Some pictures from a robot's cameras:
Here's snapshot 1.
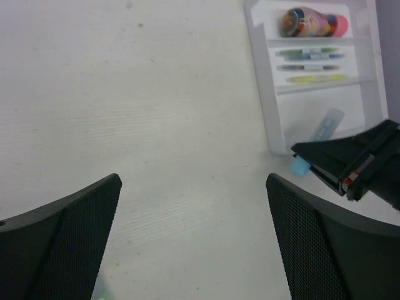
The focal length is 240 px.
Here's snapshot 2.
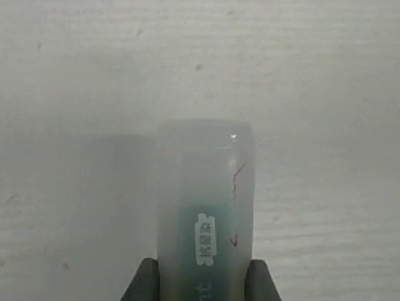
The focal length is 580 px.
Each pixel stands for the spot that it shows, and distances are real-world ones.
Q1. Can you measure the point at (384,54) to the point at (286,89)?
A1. 0.038 m

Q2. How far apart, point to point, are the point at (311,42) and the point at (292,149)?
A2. 0.036 m

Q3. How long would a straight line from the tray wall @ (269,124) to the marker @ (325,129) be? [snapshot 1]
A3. 0.117 m

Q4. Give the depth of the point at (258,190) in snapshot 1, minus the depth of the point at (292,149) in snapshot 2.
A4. 0.192 m

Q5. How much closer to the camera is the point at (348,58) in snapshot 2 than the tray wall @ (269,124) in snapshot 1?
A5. 0.189 m

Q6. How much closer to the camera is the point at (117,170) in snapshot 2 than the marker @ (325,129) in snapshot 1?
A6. 0.236 m

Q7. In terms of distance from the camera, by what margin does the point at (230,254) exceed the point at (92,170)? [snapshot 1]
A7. 0.077 m

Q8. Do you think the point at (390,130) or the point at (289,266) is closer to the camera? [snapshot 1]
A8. the point at (289,266)

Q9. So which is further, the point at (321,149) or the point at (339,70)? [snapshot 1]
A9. the point at (339,70)

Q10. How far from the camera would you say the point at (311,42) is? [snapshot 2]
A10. 0.198 m

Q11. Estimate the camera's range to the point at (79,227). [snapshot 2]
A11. 0.191 m

